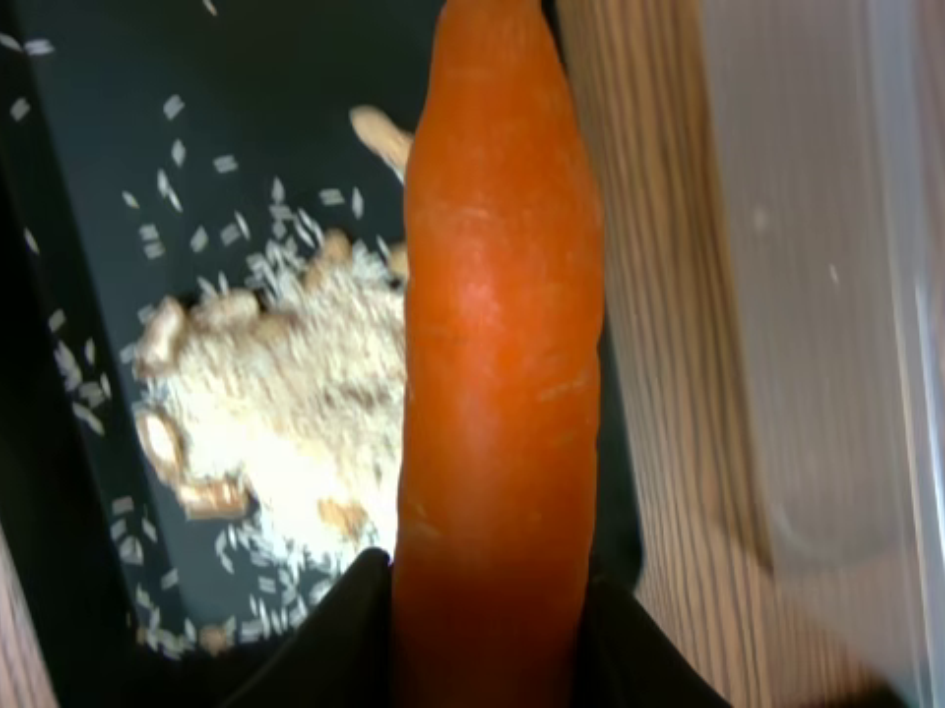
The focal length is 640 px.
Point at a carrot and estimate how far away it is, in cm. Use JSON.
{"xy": [503, 205], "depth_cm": 7.2}
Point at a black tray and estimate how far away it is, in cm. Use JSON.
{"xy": [270, 65], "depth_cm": 21.2}
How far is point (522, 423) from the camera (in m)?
0.074
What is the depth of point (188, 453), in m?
0.219
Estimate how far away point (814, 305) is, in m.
0.219
